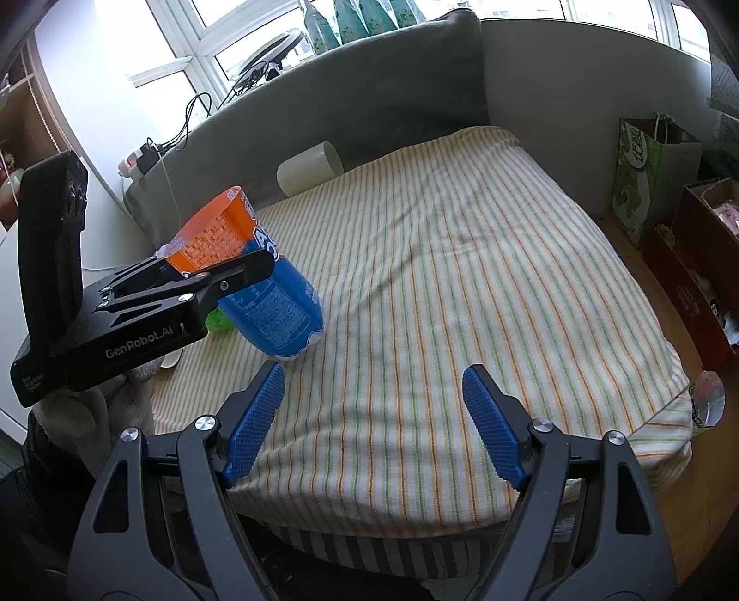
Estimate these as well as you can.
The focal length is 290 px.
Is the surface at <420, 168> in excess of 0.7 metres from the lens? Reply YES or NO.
NO.
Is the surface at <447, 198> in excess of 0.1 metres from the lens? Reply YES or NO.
YES.
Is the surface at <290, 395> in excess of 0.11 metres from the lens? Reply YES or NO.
YES.
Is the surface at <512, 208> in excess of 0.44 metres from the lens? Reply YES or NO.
NO.
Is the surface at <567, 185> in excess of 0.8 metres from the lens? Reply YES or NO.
NO.
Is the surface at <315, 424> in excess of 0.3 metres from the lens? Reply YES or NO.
NO.
